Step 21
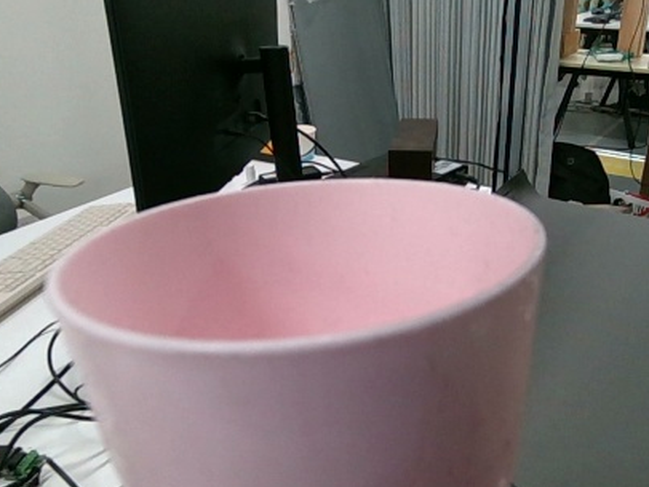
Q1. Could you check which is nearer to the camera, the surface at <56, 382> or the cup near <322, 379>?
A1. the cup near <322, 379>

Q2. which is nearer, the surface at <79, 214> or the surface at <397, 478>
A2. the surface at <397, 478>

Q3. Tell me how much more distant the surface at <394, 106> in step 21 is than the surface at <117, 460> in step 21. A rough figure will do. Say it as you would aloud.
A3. two thousand five hundred forty-three millimetres

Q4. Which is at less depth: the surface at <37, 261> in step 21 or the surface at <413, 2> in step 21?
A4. the surface at <37, 261> in step 21

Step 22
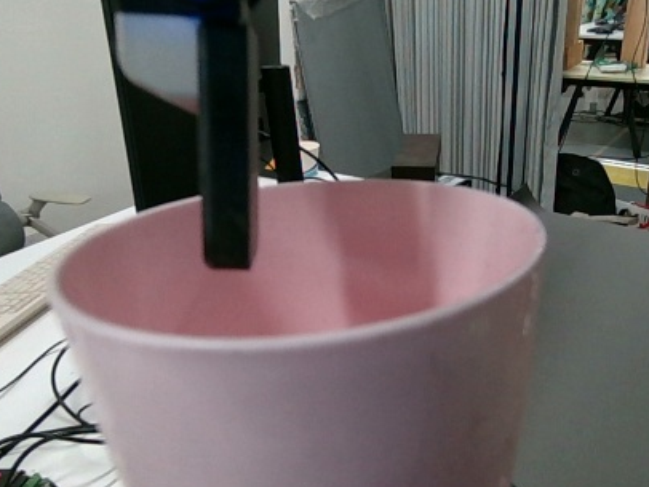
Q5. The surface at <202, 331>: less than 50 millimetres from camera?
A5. no

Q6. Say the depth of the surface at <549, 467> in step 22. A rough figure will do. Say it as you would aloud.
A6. five hundred eighty-nine millimetres

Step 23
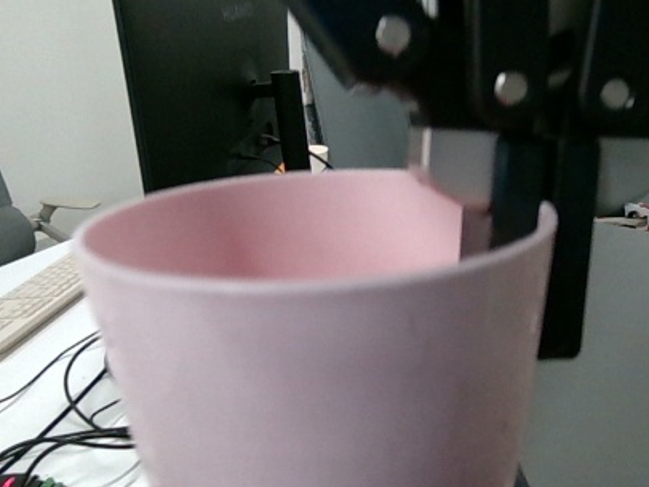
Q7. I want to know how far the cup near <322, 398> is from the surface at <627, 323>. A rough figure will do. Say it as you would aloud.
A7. eight hundred forty-nine millimetres

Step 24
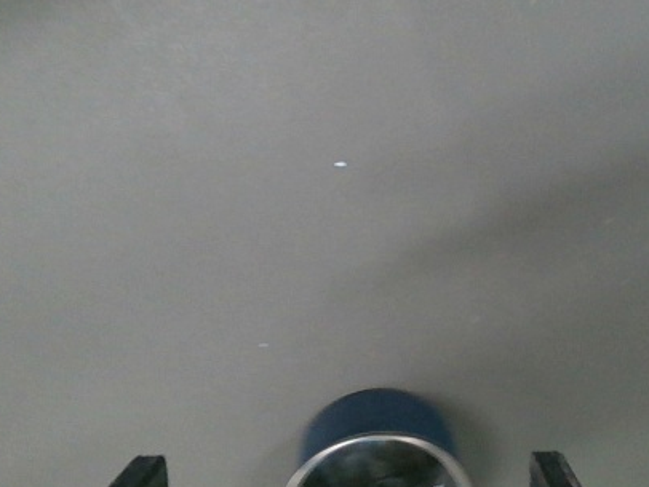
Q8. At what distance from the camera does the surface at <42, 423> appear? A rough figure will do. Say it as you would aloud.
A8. six hundred thirty-eight millimetres

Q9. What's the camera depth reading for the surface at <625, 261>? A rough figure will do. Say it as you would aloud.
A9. five hundred fifty-six millimetres

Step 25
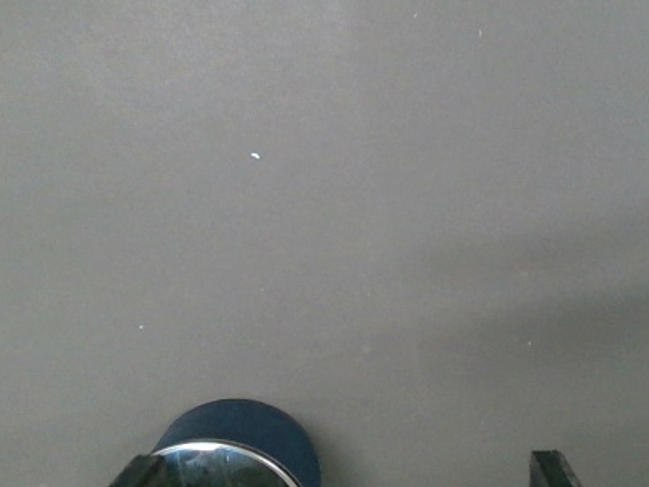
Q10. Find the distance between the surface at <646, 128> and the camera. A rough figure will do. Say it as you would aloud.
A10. four hundred eighty-eight millimetres

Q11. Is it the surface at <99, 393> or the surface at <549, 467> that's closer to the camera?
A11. the surface at <549, 467>

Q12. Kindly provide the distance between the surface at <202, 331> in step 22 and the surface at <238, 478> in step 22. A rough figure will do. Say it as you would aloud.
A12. fifty-three millimetres

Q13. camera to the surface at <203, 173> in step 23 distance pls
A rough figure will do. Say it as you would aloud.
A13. eight hundred thirty-three millimetres

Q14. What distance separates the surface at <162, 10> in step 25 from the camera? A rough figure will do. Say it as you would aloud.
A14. five hundred eleven millimetres

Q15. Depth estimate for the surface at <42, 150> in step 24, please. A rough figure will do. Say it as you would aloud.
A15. five hundred fifty-five millimetres

